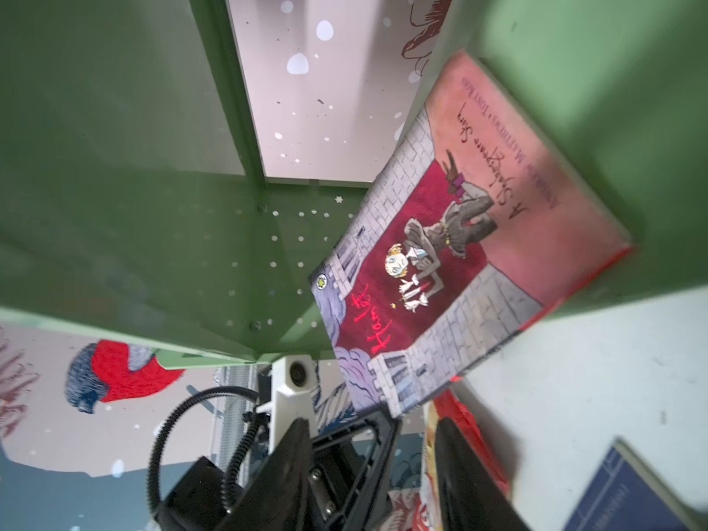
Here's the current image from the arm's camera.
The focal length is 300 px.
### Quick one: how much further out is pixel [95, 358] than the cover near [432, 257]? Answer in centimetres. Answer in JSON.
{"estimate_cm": 43.4}

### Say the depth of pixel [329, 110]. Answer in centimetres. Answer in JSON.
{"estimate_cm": 50.1}

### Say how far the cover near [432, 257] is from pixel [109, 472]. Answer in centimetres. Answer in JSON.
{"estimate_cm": 68.6}

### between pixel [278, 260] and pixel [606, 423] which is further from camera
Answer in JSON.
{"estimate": "pixel [278, 260]"}

